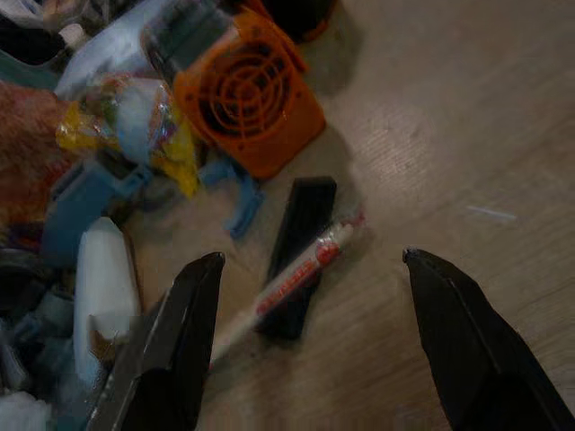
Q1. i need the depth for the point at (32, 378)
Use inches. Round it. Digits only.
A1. 9

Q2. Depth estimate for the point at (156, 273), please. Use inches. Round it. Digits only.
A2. 10

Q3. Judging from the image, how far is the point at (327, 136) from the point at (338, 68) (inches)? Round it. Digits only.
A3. 2

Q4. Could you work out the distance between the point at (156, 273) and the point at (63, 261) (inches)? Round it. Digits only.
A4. 4

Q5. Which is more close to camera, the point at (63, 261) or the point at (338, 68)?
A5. point at (338, 68)

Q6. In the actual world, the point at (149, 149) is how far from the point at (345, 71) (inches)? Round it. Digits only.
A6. 5

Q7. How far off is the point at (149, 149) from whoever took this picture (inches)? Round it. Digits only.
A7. 10

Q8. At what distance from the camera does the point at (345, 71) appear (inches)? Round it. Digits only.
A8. 9

